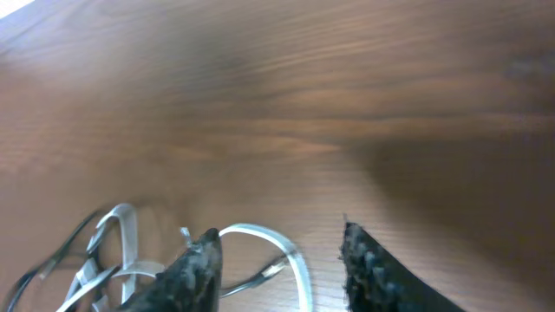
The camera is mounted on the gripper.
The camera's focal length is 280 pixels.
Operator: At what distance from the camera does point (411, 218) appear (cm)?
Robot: about 17.3 cm
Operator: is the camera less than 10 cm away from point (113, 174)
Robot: no
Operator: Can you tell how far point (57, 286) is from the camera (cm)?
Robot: about 29.6 cm
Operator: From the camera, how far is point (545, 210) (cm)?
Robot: about 14.7 cm
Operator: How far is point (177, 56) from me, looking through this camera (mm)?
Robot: about 312 mm
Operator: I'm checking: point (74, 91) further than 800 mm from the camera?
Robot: no
